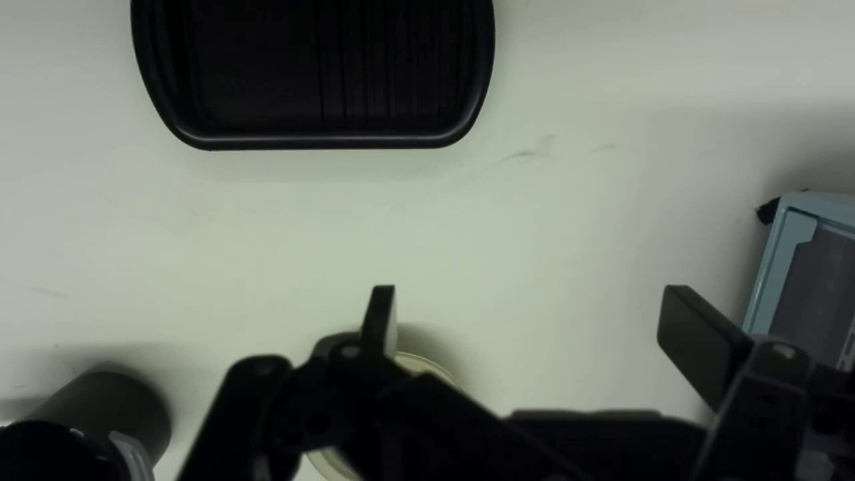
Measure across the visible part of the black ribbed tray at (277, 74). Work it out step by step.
Actual span ≈ 25.5 cm
Edge pixels: (142, 74), (489, 74)
Apparent span = 489 − 142 = 347 px
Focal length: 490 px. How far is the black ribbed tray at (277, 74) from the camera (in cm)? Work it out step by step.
Depth = focal length × actual span / apparent span = 490 × 25.5 / 347 = 36.0 cm
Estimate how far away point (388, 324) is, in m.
0.133
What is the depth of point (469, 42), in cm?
37.5
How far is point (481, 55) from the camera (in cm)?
36.8
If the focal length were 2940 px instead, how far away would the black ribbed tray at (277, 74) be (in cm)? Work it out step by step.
Depth = focal length × actual span / apparent span = 2940 × 25.5 / 347 = 216.1 cm
